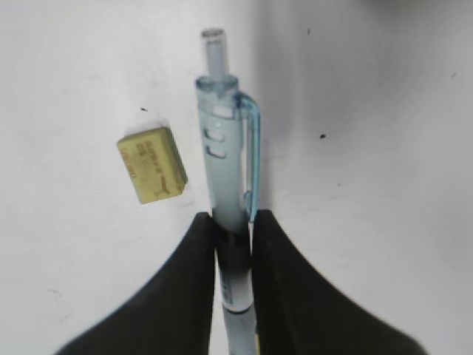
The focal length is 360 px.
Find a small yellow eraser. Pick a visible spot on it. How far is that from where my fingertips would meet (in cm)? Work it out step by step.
Where the fingertips would meet: at (234, 240), depth ≈ 12.1 cm
Small yellow eraser: at (151, 165), depth ≈ 17.0 cm
Forward = object depth − fingertip depth = 17.0 − 12.1 = 4.9 cm
Right of the fingertips ≈ -3.9 cm
Down from the fingertips ≈ -2.5 cm
Distance = √(forward² + right² + down²) = √(4.9² + (-3.9)² + (-2.5)²) = 6.7 cm
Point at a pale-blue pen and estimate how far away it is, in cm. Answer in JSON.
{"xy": [225, 149], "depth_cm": 9.9}
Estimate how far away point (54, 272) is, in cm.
21.0
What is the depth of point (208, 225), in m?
0.106
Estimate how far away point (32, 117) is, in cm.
17.4
